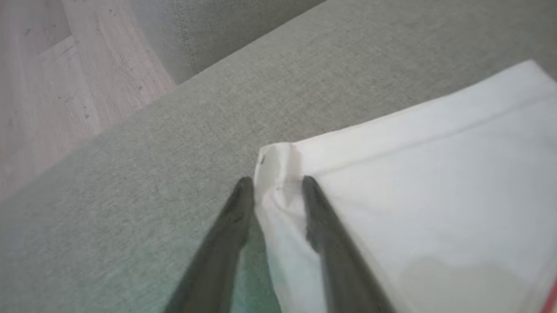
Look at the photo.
Question: Would you say the spot at [115, 46] or the spot at [473, 6] is farther from the camera?
Answer: The spot at [115, 46].

Question: Would you say the spot at [63, 199] or the spot at [105, 46] is farther from the camera?
Answer: The spot at [105, 46].

Question: please estimate depth for the spot at [156, 243]
Roughly is fine.
Answer: 10 cm.

Question: Depth estimate for the spot at [157, 289], please. Roughly is fine.
Answer: 9 cm.

Question: Measure the spot at [63, 199] to the spot at [105, 46], straight line. Roughly is fine.
Answer: 75 cm.

